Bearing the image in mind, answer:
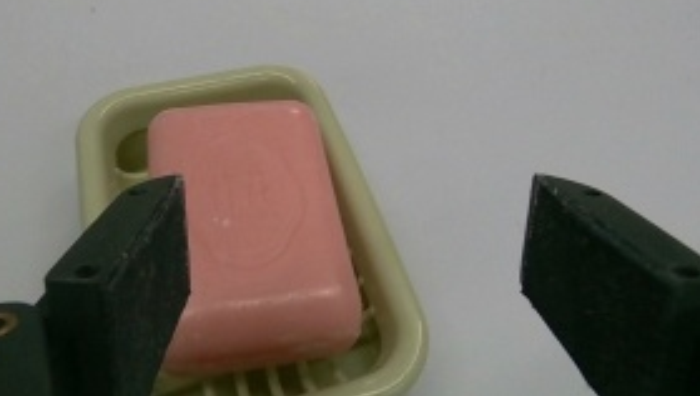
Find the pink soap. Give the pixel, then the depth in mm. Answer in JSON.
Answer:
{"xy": [254, 229], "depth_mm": 144}

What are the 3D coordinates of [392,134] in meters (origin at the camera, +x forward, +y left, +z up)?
(0.226, -0.017, 0.026)

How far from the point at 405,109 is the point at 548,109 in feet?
0.208

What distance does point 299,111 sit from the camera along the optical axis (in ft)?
0.552

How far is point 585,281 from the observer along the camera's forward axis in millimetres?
87

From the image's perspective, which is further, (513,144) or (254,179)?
(513,144)

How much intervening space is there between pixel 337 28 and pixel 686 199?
16.3 cm

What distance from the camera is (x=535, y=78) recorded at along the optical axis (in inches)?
10.02

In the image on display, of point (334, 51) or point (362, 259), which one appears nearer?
point (362, 259)

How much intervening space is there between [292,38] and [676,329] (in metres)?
0.212

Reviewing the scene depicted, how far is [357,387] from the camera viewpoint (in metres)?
0.138

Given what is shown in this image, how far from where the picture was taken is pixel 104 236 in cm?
7.5

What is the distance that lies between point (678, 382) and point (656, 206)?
0.547 feet

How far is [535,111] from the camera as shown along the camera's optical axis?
243 mm

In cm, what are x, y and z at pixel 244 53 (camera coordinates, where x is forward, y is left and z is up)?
(24.2, 4.8, 6.5)

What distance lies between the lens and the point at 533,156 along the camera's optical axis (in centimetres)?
22.8

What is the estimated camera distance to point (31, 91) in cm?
21.6

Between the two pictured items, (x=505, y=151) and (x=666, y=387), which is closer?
(x=666, y=387)
